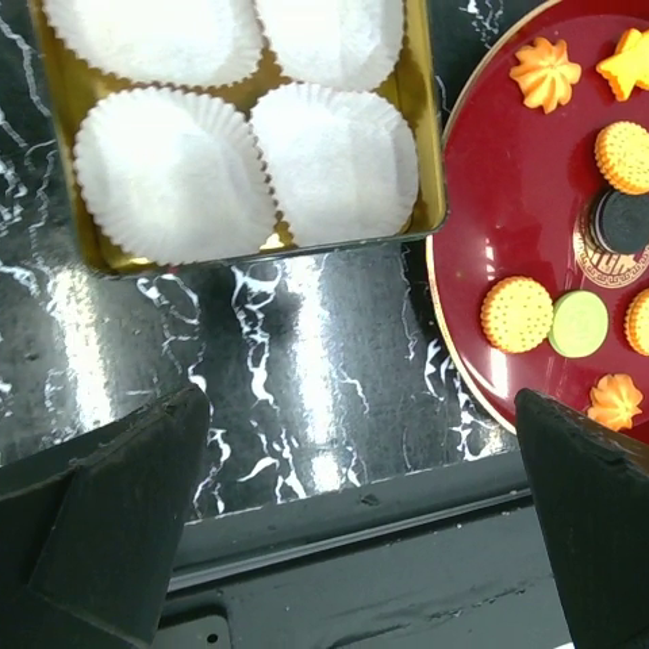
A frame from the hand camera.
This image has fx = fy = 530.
Q: Which side of the paper cup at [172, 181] is its near side to the gripper, left or right, as the camera sees it?
A: right
Q: When listing objects in order starting from the image's right edge, does the paper cup come after or before the gripper?
A: after
